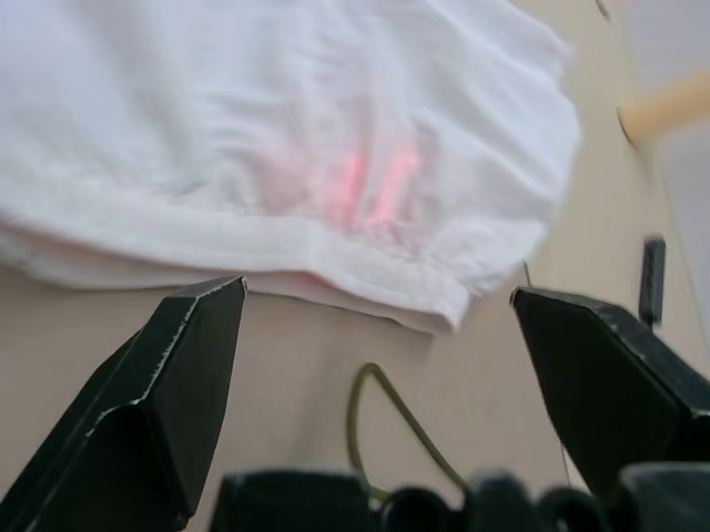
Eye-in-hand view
What depth does the camera see the surface at (609, 346) at? (Unit: millimeters) Just the number.
Answer: 67
What distance is the surface at (569, 492) from the camera at? (Unit: millimeters) Just the number.
Answer: 53
Report the depth value at the surface at (495, 144). (Unit: millimeters) Just the number.
Answer: 292
In three-dimensional space, how far apart are the surface at (178, 316) and the surface at (495, 144)? (Unit: millimeters) Just the number.
Answer: 269
ok so the surface at (616, 343) and the surface at (419, 309), which one is further away from the camera in this shot
Answer: surface at (419, 309)
